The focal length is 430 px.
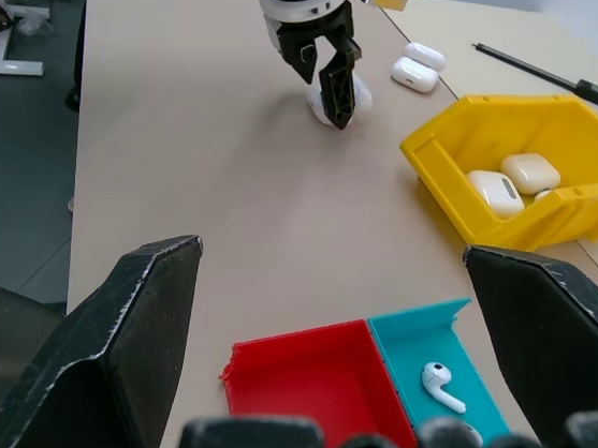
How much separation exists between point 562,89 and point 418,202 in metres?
0.401

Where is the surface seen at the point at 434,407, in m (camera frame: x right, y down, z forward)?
(0.075, 0.102, 0.233)

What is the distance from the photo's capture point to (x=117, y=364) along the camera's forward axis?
0.059 m

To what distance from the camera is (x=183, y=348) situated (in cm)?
8.8

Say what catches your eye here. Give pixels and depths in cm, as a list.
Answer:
- case (356, 98): 38.7 cm

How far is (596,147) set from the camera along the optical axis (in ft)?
1.214

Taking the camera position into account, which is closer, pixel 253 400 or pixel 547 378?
pixel 547 378

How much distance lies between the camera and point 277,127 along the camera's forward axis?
38.0 cm

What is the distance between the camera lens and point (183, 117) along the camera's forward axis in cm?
35.9

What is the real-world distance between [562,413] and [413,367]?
186 millimetres

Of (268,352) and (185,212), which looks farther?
(185,212)

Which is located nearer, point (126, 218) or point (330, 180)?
point (126, 218)

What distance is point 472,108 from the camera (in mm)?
333

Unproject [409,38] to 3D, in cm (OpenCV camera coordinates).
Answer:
(15.4, -26.0, 58.4)

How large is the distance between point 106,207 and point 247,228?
9.3 cm

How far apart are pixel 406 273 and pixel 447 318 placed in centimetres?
4.5

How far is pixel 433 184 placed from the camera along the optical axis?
325 millimetres

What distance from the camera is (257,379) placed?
0.221 meters
